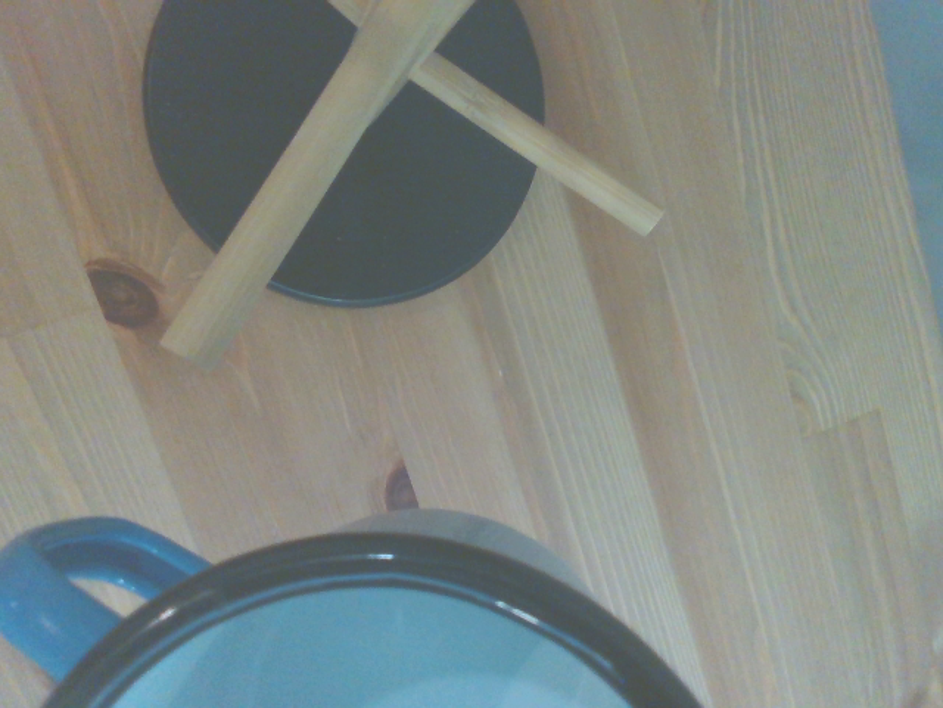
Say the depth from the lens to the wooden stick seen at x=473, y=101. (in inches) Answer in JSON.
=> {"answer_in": 9.6}
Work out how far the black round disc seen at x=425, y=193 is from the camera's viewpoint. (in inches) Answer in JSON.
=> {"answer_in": 14.4}
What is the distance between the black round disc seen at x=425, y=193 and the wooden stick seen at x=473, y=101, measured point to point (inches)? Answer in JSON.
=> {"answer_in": 4.8}
